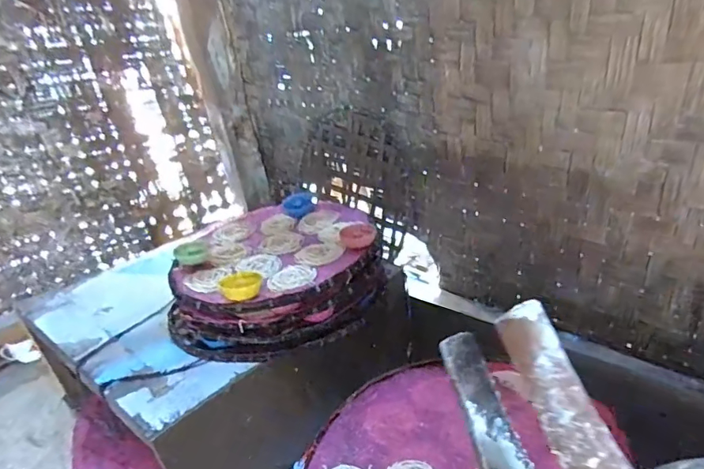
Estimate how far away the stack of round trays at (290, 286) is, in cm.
84.3
